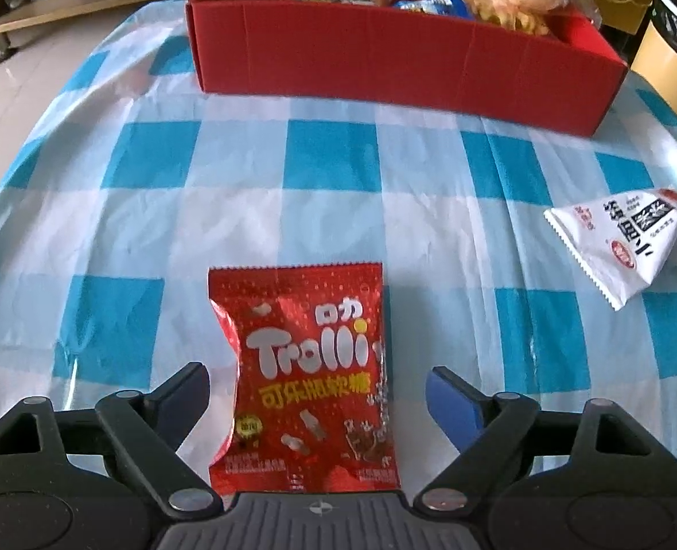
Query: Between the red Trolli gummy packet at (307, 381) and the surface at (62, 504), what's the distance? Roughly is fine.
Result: 11 centimeters
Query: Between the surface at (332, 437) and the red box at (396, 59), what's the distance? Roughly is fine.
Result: 21 centimeters
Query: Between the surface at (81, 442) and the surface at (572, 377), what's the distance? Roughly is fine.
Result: 21 centimeters
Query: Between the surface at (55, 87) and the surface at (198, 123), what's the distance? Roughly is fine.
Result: 71 centimeters
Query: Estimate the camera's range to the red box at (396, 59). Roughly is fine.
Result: 23 centimeters
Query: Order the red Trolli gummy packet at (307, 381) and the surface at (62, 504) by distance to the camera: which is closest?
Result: the surface at (62, 504)
